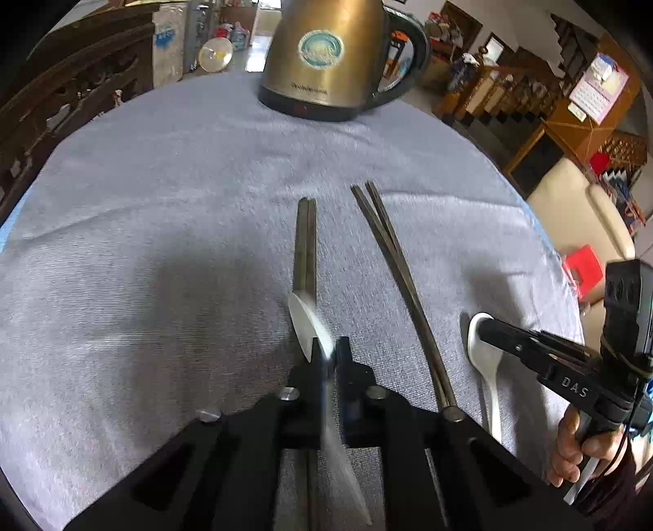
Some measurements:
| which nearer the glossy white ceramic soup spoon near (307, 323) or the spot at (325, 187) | the glossy white ceramic soup spoon near (307, 323) |
